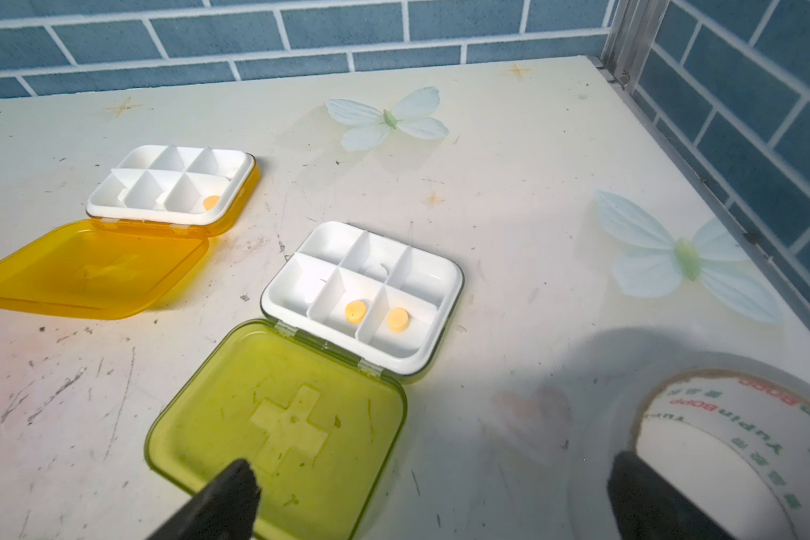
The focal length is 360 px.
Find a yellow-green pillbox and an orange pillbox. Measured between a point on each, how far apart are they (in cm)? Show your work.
Yellow-green pillbox: at (361, 294), depth: about 19.1 cm
Orange pillbox: at (173, 188), depth: about 23.4 cm
Difference in the image plane: about 14.3 cm
Depth difference = 23.4 - 19.1 = 4.3 cm
Total distance = sqrt(difference in the image plane^2 + depth difference^2) = sqrt(14.3^2 + 4.3^2) = 14.9 cm
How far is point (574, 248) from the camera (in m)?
0.227
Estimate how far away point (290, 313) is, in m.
0.185
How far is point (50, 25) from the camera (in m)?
0.359
